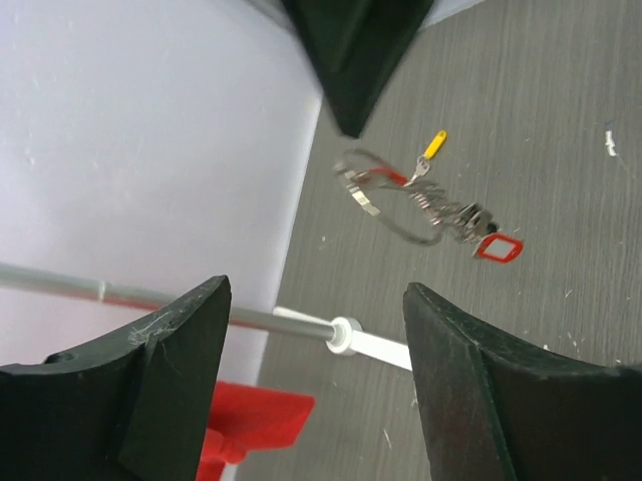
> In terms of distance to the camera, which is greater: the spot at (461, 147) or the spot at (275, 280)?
The spot at (275, 280).
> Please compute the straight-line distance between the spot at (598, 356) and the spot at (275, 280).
22.5 inches.
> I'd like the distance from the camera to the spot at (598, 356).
14.9 inches.
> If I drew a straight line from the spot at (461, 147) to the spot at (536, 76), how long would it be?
4.9 inches.
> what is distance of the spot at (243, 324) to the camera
19.4 inches.
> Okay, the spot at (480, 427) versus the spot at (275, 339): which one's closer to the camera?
The spot at (480, 427).
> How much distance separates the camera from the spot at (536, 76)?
20.0 inches.
